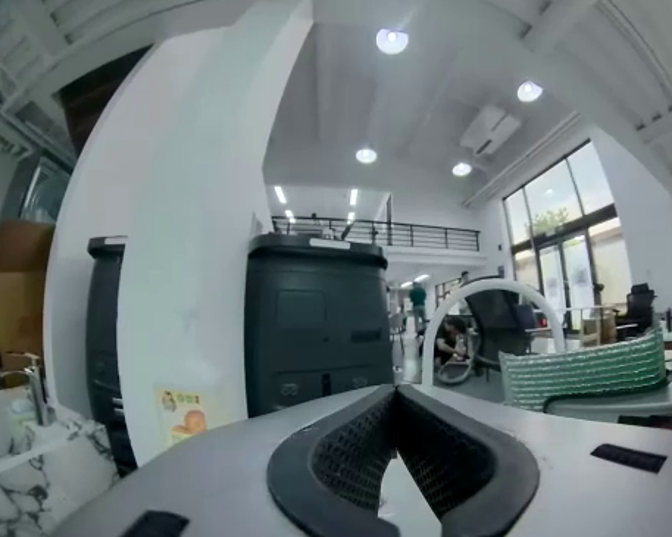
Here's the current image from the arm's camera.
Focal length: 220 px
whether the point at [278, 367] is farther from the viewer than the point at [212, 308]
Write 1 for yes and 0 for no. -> 1
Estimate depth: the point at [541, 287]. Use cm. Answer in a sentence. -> The point at [541, 287] is at a depth of 414.3 centimetres.
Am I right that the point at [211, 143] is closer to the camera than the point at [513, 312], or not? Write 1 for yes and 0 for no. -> 1
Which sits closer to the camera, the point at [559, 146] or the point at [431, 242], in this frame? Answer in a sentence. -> The point at [559, 146] and the point at [431, 242] differ in depth, and the closer of them is the point at [559, 146].
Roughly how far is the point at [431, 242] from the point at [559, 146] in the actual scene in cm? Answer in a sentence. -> Taking depth into account, the point at [431, 242] and the point at [559, 146] are 433.0 centimetres apart.
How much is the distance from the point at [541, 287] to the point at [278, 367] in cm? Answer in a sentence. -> The real-world distance between the point at [541, 287] and the point at [278, 367] is approximately 639.5 centimetres.
